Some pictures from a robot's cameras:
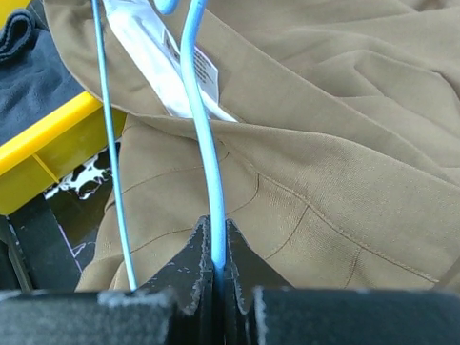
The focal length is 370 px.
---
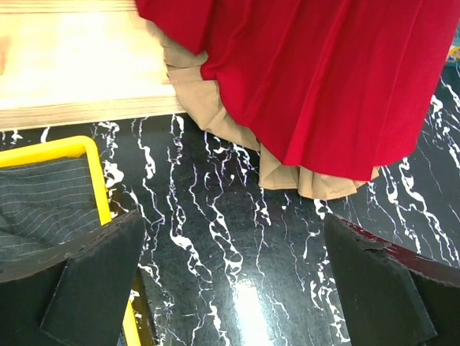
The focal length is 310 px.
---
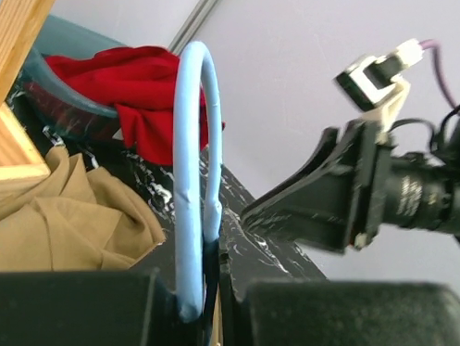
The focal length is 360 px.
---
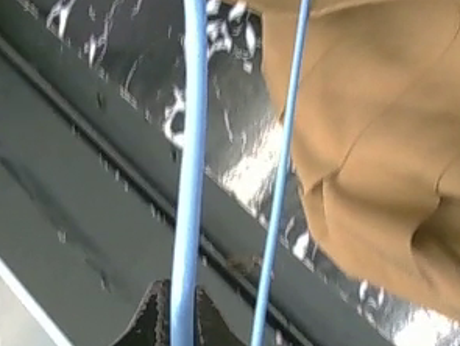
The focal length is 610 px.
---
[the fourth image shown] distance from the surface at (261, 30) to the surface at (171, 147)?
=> 3.6 in
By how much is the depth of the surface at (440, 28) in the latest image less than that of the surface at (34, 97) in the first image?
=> 2.3 in
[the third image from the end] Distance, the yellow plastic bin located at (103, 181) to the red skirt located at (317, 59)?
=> 11.0 in
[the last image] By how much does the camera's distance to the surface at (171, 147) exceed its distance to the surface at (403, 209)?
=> 4.3 in
